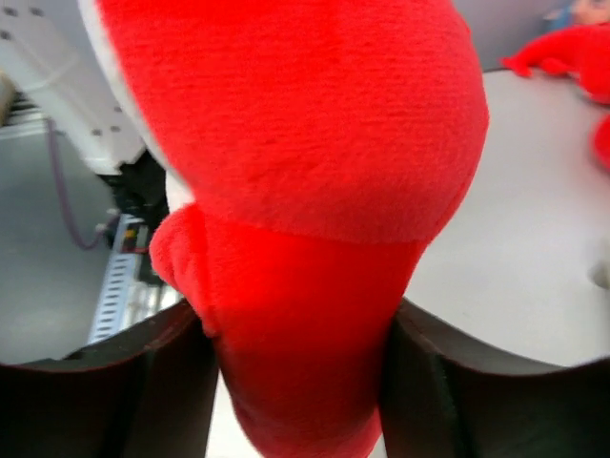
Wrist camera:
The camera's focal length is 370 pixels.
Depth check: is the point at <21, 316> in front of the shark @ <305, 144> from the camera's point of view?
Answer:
No.
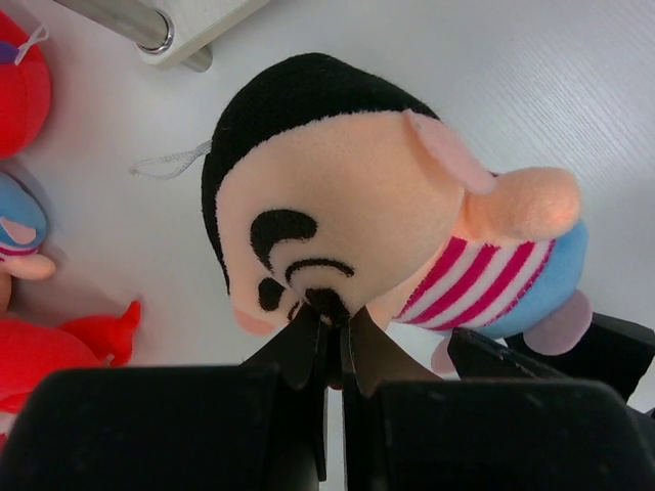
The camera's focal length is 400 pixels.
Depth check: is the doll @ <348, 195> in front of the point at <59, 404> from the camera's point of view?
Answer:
No.
